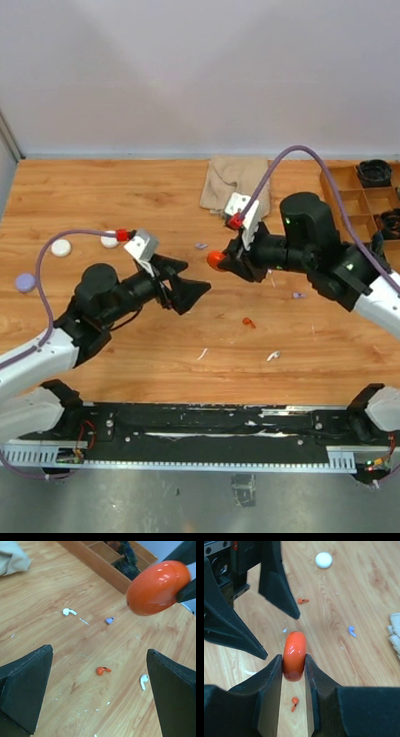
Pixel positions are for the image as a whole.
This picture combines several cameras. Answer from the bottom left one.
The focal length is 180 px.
**What's the distance from the claw tips to the case at x=158, y=588? A rough figure will do.**
~68 mm

